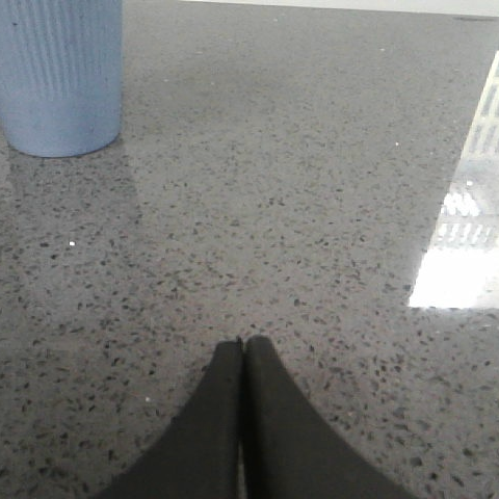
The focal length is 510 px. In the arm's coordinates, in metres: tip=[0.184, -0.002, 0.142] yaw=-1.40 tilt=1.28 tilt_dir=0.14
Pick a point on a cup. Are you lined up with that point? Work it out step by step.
Cup: at (47, 56)
Spot straight below the gripper: (241, 467)
Error right in the image ≈ -0.088 m
Error up in the image ≈ 0.150 m
Image right, in the arm's axes = (cos(yaw), sin(yaw)) = (cos(-1.40), sin(-1.40)) = (0.170, -0.985)
Image up, in the arm's axes = (-sin(yaw), cos(yaw)) = (0.985, 0.170)
Move = error right × image right + error up × image up = -0.088 × (0.170, -0.985) + 0.150 × (0.985, 0.170) = (0.133, 0.112) m
New position = tip + move = (0.184, -0.002) + (0.133, 0.112) = (0.317, 0.110) m
Length of the move = √(0.133² + 0.112²) = 0.174 m
Lined up (within 0.02 m)? 0.174 ≥ 0.02, so no
